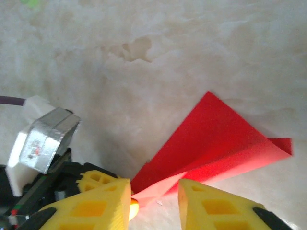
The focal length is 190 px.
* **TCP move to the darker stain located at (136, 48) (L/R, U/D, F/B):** left by 18 mm, up by 50 mm, forward by 153 mm
